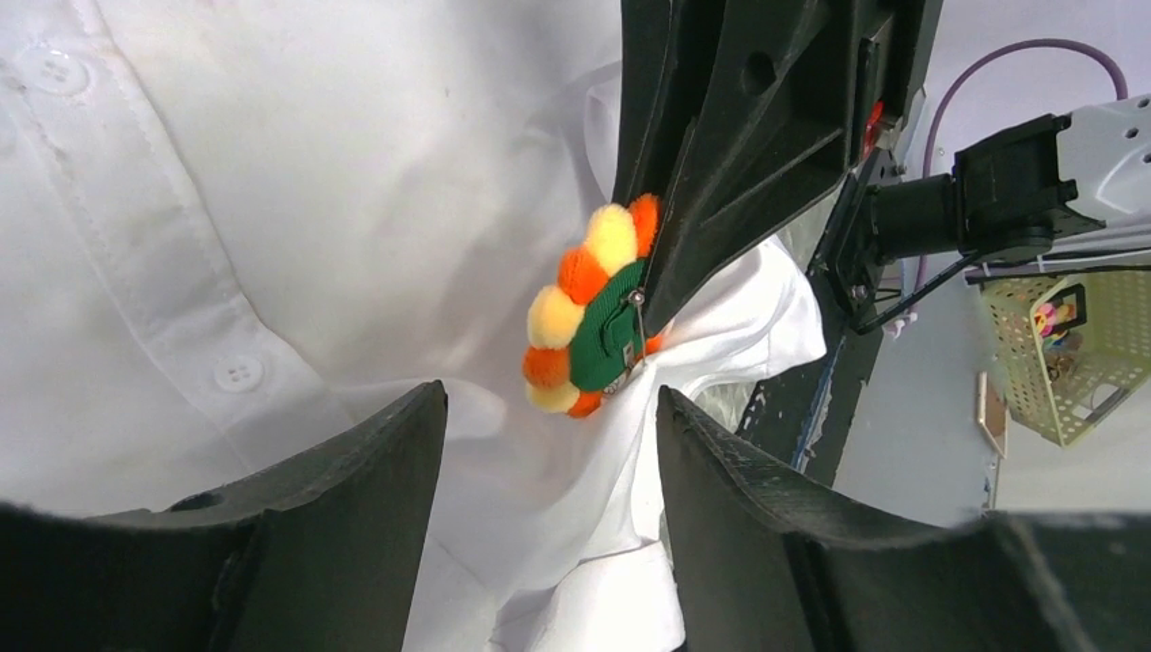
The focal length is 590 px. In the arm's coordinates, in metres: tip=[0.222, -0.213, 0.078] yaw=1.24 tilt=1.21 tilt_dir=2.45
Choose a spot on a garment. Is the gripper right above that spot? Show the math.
Garment: pixel (306, 175)
Going straight down, the gripper lands at: (421, 405)
Gap right in the picture ≈ -0.045 m
Gap up in the picture ≈ 0.067 m
Picture right, in the arm's axes = (cos(yaw), sin(yaw)) = (cos(1.24), sin(1.24)) = (0.325, 0.946)
Picture up, in the arm's axes = (-sin(yaw), cos(yaw)) = (-0.946, 0.325)
Move = gap right × picture right + gap up × picture up = -0.045 × (0.325, 0.946) + 0.067 × (-0.946, 0.325) = (-0.078, -0.021) m
New position = tip + move = (0.222, -0.213) + (-0.078, -0.021) = (0.144, -0.234) m
Length of the move = √((-0.078)² + (-0.021)²) = 0.081 m
Lined up (within 0.02 m)? 0.081 ≥ 0.02, so no
